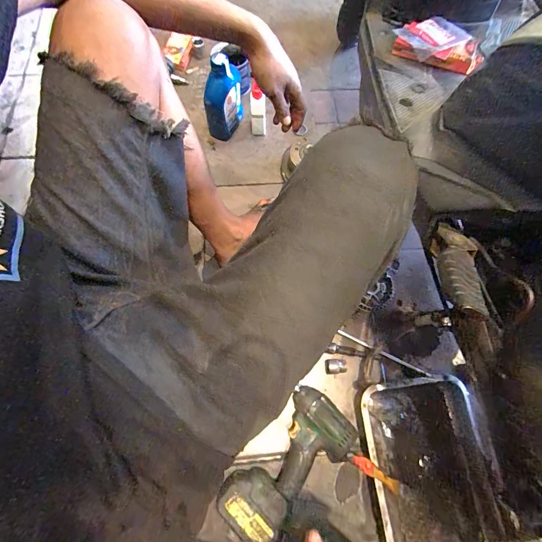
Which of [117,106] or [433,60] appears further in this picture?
[433,60]

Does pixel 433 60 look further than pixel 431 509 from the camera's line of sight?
No

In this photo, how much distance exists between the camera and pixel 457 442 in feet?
2.05

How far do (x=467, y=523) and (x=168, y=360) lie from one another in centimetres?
65.5

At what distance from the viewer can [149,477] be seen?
1.010ft

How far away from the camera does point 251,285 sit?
10.85 inches

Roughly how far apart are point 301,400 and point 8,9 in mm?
646

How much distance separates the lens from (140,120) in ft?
1.17

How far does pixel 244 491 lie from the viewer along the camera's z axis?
0.55 meters

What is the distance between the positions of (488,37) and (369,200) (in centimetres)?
60.6

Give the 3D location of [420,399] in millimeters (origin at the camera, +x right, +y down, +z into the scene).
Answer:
(297, 252, 637)

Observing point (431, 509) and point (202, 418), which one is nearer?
point (202, 418)

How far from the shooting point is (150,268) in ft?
1.37

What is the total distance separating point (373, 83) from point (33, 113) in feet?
3.27

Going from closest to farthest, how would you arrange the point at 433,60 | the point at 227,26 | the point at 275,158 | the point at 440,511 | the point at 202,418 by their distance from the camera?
1. the point at 202,418
2. the point at 227,26
3. the point at 433,60
4. the point at 440,511
5. the point at 275,158

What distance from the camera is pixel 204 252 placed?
2.495 feet

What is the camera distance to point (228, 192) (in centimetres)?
83.3

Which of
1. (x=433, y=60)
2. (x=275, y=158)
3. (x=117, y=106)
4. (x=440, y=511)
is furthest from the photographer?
(x=275, y=158)

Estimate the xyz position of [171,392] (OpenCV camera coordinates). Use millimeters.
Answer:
(-91, 111, 304)

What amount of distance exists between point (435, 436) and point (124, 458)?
22.99 inches

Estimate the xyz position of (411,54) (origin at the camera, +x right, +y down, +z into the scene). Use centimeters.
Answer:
(24.5, -37.8, 53.4)

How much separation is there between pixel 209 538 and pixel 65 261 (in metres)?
0.53

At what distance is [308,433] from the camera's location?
59.3cm
